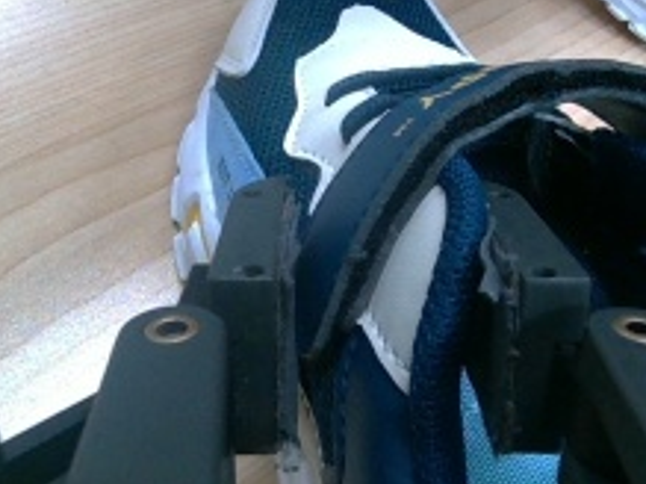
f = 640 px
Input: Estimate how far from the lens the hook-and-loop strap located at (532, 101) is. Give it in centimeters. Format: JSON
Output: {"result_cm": 8.8}
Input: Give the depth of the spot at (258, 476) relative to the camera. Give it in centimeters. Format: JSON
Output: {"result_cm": 14.9}
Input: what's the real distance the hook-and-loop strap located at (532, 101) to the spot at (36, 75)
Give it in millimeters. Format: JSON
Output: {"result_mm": 158}
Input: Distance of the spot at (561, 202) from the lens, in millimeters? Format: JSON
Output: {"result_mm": 116}
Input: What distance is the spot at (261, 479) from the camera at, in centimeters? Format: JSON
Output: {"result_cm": 14.9}
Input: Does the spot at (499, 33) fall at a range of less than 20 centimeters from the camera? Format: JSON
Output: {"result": false}
